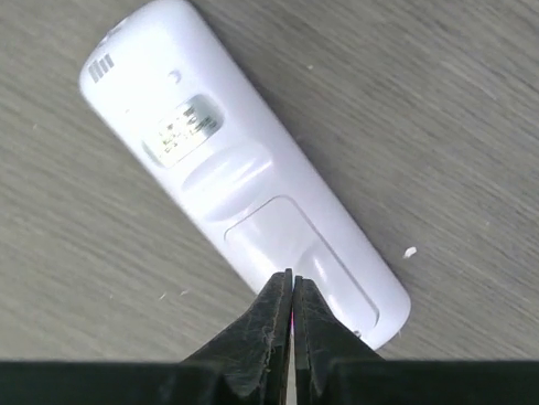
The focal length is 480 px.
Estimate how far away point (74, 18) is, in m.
0.153
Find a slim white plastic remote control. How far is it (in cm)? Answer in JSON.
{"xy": [172, 95], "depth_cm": 14.2}
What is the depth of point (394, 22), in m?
0.151
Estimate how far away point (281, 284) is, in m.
0.133
